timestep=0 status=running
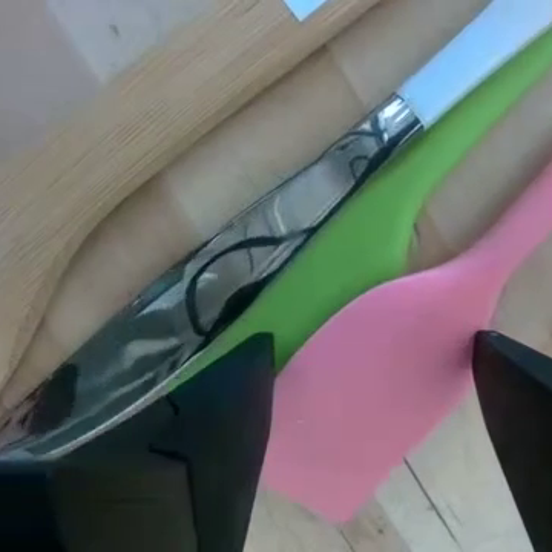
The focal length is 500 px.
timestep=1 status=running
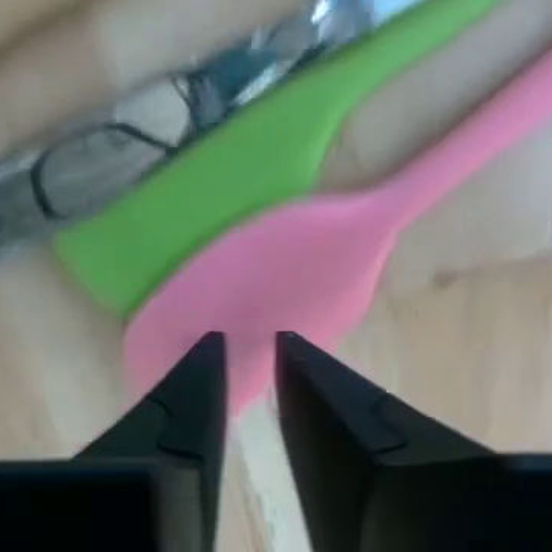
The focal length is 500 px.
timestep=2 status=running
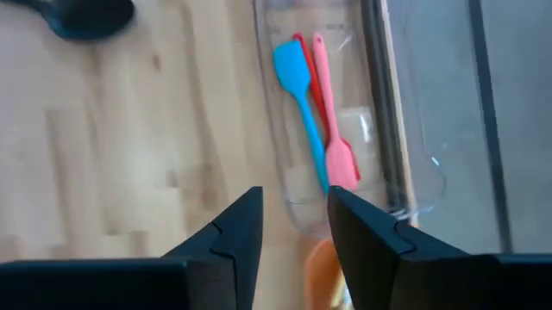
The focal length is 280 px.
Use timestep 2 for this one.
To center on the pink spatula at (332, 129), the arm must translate right.
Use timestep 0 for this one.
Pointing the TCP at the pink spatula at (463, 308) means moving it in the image up.
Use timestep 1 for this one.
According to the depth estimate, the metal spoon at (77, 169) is 4 inches from the camera.
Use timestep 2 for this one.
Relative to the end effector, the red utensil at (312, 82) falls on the right.
